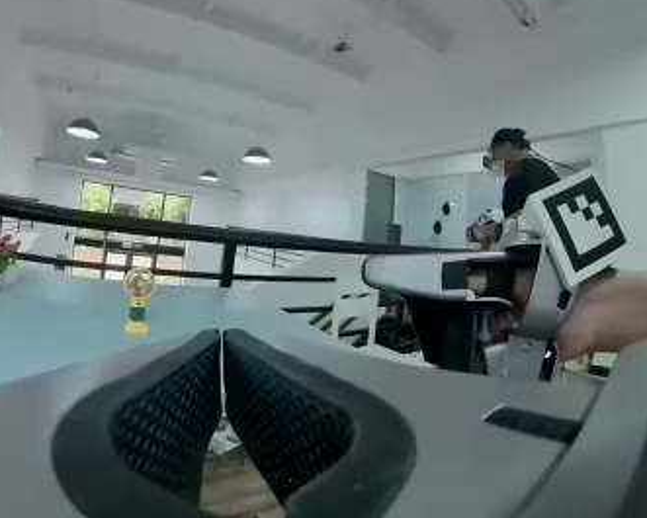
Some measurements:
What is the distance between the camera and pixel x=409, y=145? About 4.496 metres from the camera.
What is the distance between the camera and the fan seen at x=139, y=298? About 0.625 metres from the camera.
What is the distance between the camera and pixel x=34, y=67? About 2.565 metres from the camera.
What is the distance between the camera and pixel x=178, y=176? About 5.677 metres from the camera.
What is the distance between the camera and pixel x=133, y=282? About 0.608 metres from the camera.
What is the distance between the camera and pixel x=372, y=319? About 1.840 metres from the camera.
